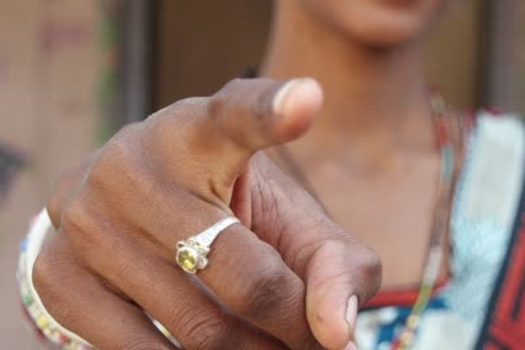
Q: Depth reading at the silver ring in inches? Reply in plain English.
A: Close to 14.7in.
